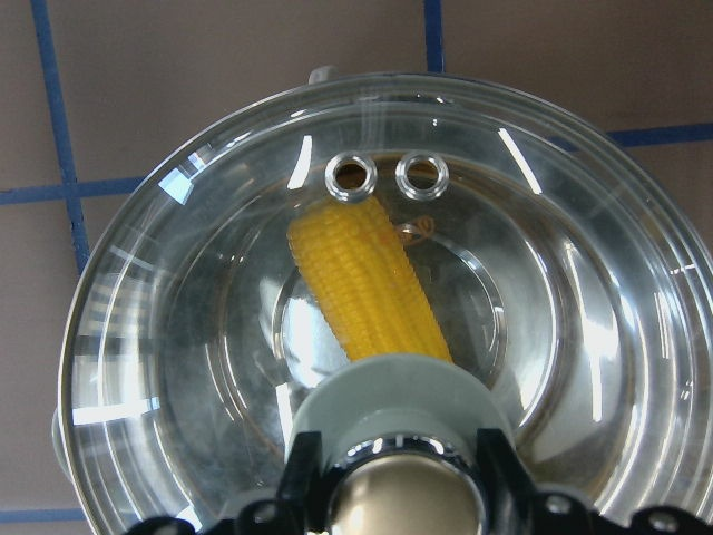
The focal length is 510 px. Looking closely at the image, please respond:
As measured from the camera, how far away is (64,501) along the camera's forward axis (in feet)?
1.256

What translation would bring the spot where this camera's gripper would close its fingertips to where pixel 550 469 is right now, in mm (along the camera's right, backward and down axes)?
(83, -96, 42)

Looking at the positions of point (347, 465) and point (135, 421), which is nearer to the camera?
point (347, 465)

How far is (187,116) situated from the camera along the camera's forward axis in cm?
32.1

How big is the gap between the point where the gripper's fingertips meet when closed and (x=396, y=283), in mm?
97

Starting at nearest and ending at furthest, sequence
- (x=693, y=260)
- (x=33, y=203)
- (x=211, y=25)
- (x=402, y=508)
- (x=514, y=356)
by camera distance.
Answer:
(x=402, y=508) → (x=693, y=260) → (x=514, y=356) → (x=211, y=25) → (x=33, y=203)

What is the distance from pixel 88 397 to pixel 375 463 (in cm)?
12.3

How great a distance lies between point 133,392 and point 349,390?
4.27 inches

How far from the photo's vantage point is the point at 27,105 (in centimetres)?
32.5

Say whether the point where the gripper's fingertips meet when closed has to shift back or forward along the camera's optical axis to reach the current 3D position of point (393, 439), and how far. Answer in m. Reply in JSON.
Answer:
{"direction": "back", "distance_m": 0.029}

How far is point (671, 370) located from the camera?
20.2 centimetres

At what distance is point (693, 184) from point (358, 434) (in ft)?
0.928

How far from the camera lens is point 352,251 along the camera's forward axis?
0.235 meters

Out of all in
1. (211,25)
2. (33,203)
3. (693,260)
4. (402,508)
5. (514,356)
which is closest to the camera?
(402,508)

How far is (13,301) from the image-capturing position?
1.157ft

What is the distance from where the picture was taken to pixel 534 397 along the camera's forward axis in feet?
0.910

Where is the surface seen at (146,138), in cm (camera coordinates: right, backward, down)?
(-13.7, -32.5, -7.9)

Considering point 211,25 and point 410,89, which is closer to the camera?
point 410,89

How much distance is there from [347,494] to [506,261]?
0.181 meters

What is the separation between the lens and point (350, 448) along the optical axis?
0.434 feet

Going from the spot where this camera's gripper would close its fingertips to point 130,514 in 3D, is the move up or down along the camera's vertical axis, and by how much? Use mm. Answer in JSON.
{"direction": "down", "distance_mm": 38}

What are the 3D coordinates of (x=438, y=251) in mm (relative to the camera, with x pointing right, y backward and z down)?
(42, -288, -7)

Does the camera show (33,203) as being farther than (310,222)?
Yes

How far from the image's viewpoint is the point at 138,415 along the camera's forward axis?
213mm

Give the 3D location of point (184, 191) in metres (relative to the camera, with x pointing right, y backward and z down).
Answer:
(-0.064, -0.184, -0.026)

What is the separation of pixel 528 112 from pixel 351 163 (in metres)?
0.068

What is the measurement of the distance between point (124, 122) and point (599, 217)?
28.2 centimetres
